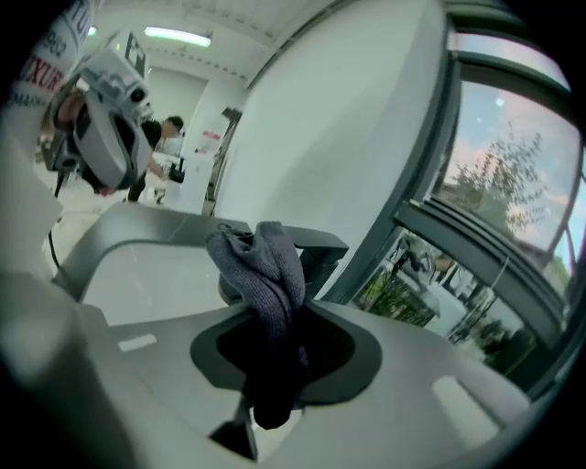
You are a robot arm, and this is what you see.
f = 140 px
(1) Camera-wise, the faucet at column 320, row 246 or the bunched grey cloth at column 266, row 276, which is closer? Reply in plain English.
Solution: When the faucet at column 320, row 246 and the bunched grey cloth at column 266, row 276 are compared by distance to the camera, the closer is the bunched grey cloth.
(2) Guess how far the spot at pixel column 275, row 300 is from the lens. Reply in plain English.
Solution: From where the picture was taken, the spot at pixel column 275, row 300 is about 8.1cm away.
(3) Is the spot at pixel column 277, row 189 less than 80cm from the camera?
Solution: Yes.
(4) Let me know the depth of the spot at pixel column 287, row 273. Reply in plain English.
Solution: The spot at pixel column 287, row 273 lies at roughly 8.9cm from the camera.
